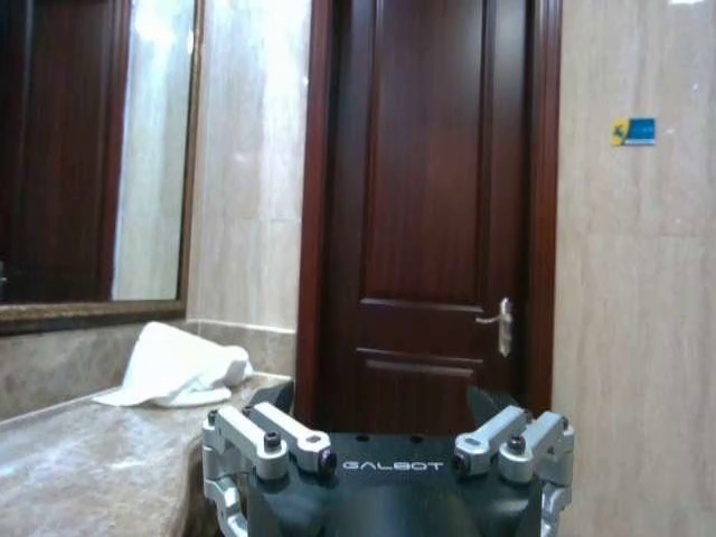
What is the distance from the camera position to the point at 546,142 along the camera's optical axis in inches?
45.76

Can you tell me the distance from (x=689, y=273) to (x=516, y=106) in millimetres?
652

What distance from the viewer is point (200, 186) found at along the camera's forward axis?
1.36 m

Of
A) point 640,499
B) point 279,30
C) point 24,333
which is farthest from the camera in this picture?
point 279,30

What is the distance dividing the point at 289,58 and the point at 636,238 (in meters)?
1.24

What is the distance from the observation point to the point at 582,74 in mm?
1173

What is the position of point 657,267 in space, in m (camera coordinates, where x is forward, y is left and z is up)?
(1.107, -0.894, 0.008)

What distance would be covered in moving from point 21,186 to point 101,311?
1.09m

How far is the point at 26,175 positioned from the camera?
1569mm

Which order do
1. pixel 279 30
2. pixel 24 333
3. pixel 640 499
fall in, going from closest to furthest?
1. pixel 24 333
2. pixel 640 499
3. pixel 279 30

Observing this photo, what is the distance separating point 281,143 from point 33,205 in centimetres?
113.8

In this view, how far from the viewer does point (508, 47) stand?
1304 mm

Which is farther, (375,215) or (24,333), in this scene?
(375,215)

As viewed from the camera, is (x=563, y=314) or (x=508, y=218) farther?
(x=508, y=218)

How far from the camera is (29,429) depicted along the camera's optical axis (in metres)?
0.70

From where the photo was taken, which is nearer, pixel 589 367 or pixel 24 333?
pixel 24 333

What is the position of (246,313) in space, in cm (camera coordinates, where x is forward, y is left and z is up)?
(130.5, 41.7, -11.3)

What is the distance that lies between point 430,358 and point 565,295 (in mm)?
460

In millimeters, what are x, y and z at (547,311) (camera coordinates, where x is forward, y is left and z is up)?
(1130, -573, -93)

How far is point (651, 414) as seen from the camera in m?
1.09

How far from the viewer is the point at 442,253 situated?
1.31 metres

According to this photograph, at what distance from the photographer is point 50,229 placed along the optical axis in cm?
152.4

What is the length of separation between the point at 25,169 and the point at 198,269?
0.94 m
